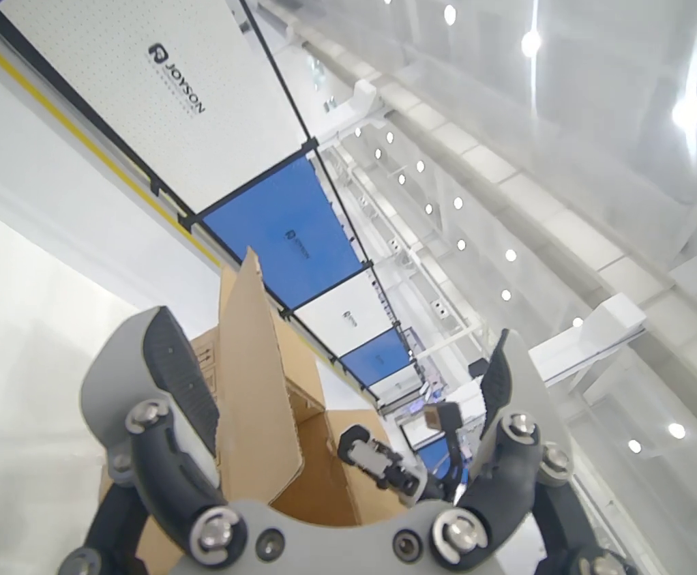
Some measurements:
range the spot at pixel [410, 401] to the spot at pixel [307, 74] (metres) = 7.702
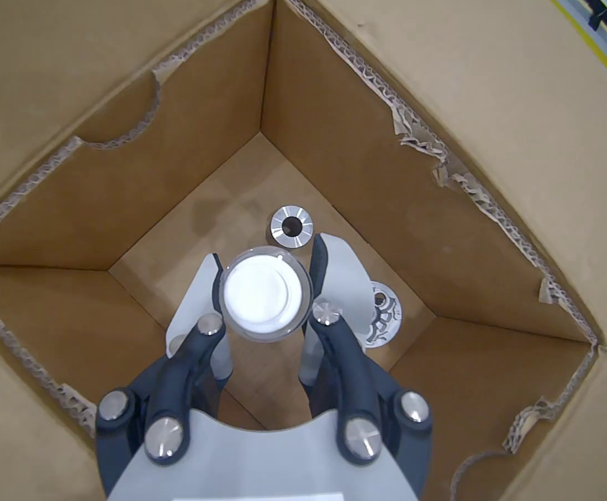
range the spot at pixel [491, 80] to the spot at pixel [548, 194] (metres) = 0.074
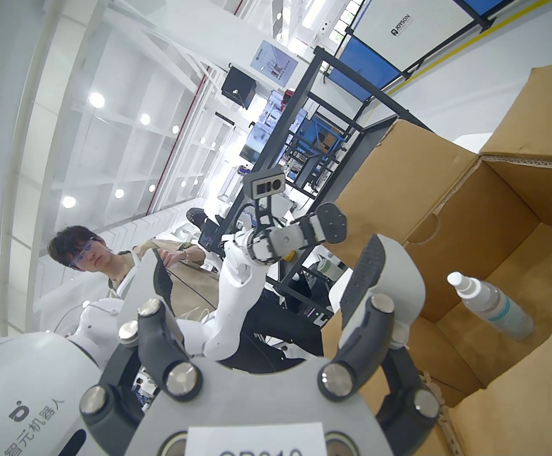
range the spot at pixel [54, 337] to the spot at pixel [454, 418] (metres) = 0.540
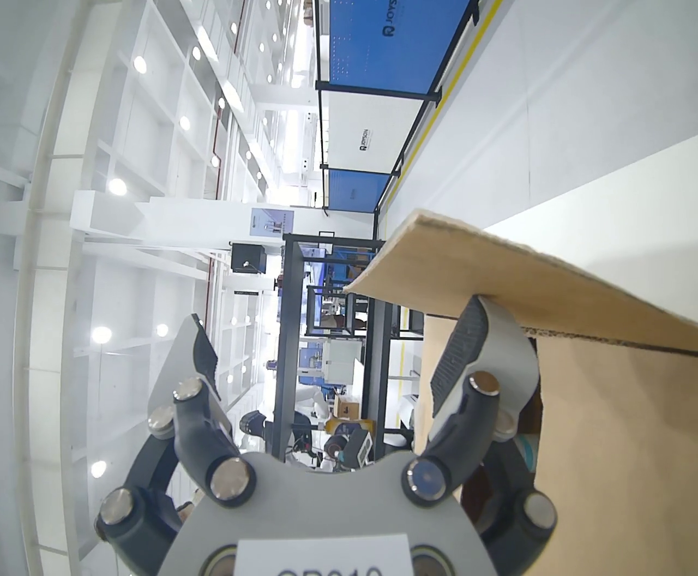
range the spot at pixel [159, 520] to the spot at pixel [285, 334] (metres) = 0.784
